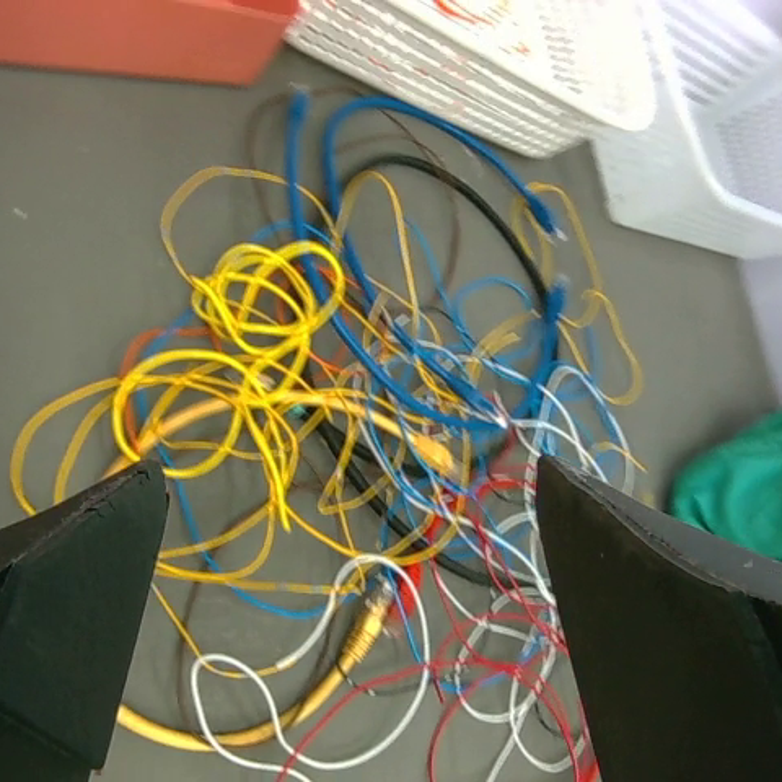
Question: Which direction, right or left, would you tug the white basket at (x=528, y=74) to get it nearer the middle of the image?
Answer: left

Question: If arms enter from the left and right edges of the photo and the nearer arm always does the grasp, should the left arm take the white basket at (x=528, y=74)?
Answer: no

